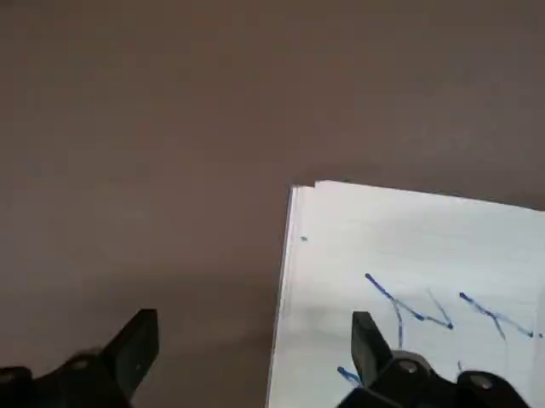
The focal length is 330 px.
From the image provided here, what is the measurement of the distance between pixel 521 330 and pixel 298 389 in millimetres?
138

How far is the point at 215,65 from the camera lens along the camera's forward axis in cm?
23.2

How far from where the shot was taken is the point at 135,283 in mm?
233

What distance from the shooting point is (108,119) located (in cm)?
24.1

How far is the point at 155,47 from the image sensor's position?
0.239 meters

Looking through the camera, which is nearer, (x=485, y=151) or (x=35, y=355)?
(x=485, y=151)

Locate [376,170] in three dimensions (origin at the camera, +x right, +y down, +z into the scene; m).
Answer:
(0.067, -0.025, 0.214)

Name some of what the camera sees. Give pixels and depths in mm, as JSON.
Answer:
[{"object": "page", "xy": [426, 255], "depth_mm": 202}]

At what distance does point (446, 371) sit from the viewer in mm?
196

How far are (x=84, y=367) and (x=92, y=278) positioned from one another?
16.3 cm

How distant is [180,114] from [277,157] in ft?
0.253

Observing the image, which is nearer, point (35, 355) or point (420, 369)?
point (420, 369)

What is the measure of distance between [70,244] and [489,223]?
11.16 inches

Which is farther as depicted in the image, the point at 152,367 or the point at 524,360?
the point at 152,367

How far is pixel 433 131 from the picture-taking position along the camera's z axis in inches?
8.30

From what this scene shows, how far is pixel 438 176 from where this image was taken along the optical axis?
209 mm

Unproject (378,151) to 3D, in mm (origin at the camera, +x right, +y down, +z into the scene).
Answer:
(68, -37, 215)

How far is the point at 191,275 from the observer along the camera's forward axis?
22.8cm
